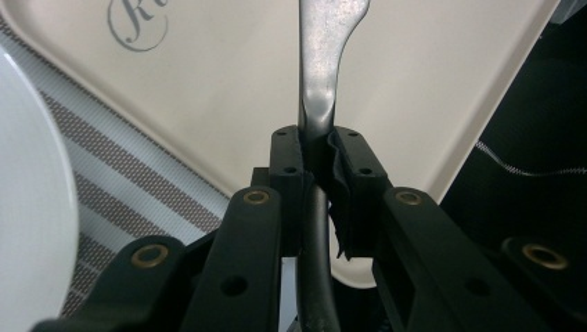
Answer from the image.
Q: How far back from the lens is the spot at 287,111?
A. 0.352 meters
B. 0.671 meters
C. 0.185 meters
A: C
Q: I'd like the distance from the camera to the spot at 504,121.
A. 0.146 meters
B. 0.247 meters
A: B
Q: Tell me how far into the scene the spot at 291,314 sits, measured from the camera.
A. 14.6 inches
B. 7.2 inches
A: B
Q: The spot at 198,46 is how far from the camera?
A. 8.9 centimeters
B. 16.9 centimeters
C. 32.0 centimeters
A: B
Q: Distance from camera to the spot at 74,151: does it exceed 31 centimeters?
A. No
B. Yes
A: A
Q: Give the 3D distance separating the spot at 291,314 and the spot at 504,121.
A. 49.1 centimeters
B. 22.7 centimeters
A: B
